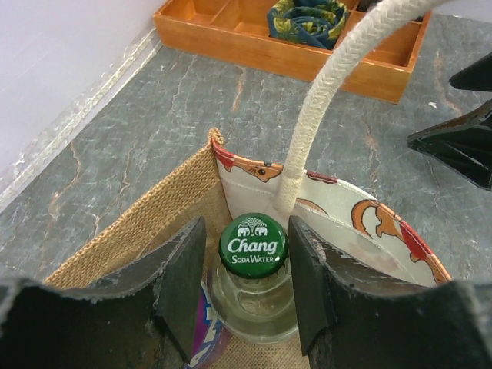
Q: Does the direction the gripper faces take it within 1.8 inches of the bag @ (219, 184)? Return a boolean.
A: true
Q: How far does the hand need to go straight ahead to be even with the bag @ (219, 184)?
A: approx. 1.5 inches
